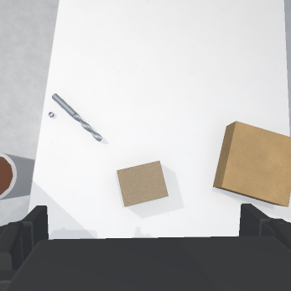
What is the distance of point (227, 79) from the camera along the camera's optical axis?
1.587 ft

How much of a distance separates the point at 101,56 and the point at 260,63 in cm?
34.7

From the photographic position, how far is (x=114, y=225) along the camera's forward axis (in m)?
0.418

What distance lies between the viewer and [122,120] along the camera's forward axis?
1.475 ft

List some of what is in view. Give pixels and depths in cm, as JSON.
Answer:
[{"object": "box", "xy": [142, 183], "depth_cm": 40.8}]

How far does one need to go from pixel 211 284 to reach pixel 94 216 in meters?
0.395

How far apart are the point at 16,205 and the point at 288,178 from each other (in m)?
1.281

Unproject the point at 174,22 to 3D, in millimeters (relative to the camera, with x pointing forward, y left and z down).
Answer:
(493, -65, -275)

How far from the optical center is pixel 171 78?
473 millimetres

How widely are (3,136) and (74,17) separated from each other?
3.441 ft

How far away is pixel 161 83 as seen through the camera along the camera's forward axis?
469 millimetres

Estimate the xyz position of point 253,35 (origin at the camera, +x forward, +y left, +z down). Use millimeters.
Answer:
(506, -242, -247)

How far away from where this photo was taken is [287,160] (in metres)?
0.423

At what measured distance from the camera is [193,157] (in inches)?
17.78

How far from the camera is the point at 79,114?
1.454 ft
